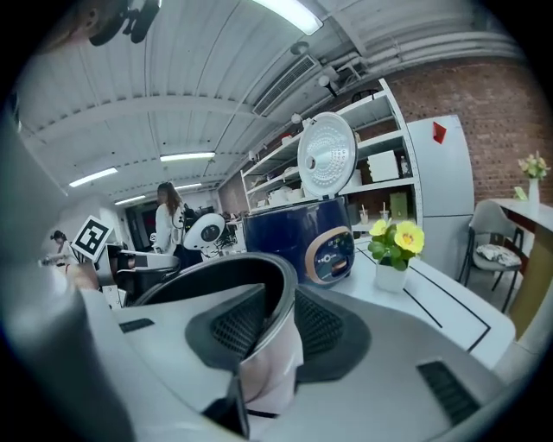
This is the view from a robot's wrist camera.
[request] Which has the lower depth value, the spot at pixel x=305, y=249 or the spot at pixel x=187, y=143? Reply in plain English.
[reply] Closer: the spot at pixel x=305, y=249
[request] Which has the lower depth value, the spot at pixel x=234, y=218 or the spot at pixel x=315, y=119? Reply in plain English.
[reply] Closer: the spot at pixel x=315, y=119
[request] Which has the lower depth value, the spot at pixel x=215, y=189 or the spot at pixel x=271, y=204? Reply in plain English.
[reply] Closer: the spot at pixel x=271, y=204
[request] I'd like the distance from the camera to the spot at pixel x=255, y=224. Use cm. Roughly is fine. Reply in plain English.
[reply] The depth is 25 centimetres.
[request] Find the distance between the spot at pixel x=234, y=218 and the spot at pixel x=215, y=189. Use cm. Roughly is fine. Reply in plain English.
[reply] Close to 205 centimetres.
